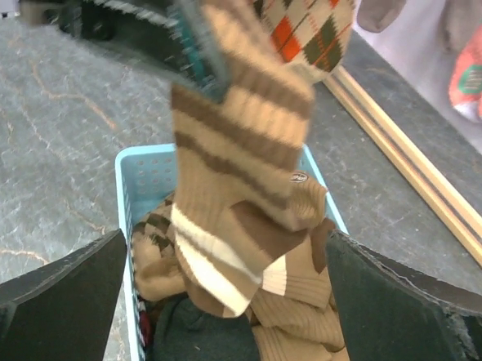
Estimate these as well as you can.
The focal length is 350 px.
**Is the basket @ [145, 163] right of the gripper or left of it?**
left

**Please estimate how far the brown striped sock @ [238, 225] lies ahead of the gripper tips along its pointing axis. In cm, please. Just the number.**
1.8

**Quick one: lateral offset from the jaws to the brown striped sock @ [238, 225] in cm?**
0.7 right

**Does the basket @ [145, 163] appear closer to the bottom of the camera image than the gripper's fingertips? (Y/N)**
N

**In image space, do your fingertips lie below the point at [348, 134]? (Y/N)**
Y

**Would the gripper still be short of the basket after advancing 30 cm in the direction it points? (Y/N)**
N

